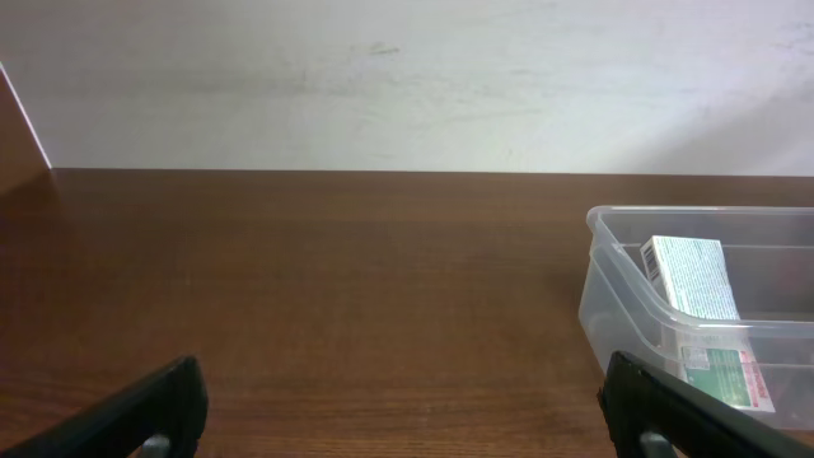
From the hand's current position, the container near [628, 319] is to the right.
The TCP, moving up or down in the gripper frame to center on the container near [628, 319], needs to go 90 mm down.
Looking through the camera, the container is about 254 mm away.
